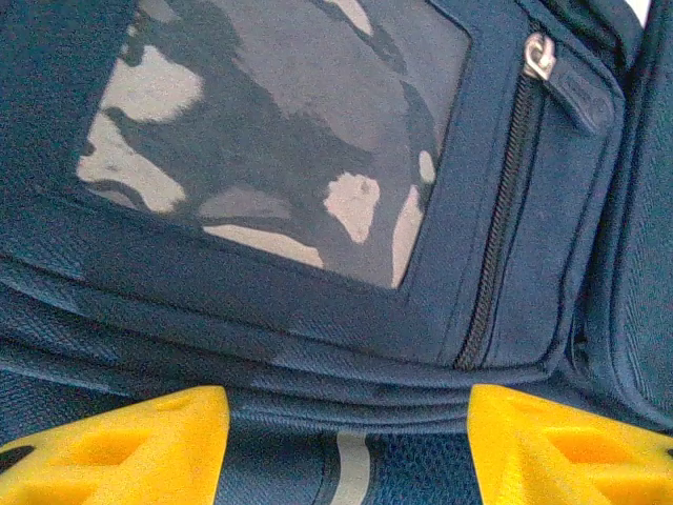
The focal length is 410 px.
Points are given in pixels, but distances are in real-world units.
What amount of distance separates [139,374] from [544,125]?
0.16 m

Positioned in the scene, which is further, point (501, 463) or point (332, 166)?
point (332, 166)

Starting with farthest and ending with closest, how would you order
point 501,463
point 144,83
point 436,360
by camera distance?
point 436,360, point 144,83, point 501,463

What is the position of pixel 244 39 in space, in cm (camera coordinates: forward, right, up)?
(11.3, -2.5, 5.9)

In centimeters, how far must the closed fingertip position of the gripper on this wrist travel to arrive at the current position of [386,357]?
3.8

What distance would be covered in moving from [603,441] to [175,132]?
111 mm

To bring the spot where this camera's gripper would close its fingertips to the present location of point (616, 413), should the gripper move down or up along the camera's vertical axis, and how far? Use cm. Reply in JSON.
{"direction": "down", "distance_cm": 3.8}

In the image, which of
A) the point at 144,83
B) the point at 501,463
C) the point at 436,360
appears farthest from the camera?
the point at 436,360

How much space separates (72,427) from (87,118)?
6.6 centimetres

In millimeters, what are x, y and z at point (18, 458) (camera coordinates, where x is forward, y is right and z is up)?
(62, -48, -31)

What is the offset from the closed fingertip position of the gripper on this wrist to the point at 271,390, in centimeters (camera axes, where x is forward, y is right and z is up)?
(1.6, -1.8, -0.2)

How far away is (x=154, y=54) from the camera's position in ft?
0.34

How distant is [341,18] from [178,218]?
80 mm

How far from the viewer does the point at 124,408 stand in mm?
77

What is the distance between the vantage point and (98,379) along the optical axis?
0.09 metres

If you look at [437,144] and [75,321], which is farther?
[437,144]

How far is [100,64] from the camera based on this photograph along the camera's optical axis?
96 mm

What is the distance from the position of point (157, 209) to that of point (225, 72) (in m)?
0.04

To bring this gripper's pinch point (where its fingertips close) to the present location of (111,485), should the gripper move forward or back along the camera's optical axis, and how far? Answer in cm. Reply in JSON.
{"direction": "back", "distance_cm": 3.7}

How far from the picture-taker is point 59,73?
0.09 metres

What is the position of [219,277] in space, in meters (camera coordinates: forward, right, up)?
(0.106, -0.030, -0.006)

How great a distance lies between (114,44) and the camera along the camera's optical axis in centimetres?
9.7

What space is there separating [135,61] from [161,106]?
12 millimetres

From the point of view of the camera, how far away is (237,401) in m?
0.10

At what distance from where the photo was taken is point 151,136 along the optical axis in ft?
0.33

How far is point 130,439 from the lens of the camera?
2.80 inches
